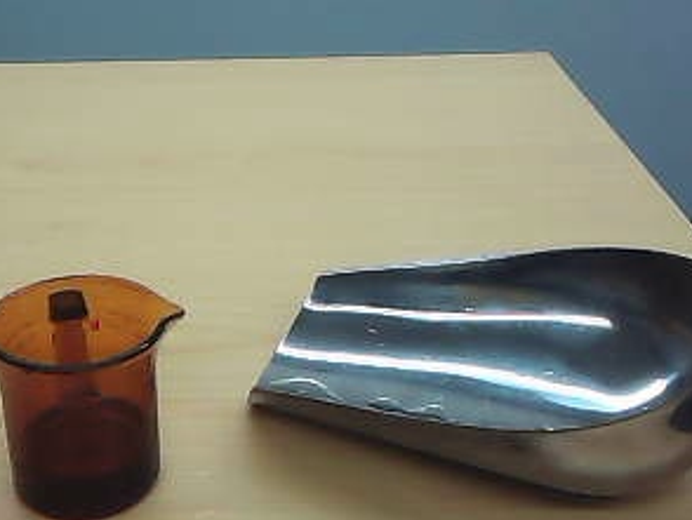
Question: Find the metal scoop and give the pixel.
Answer: [521, 370]

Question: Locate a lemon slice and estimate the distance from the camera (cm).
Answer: I can't spot any lemon slice.

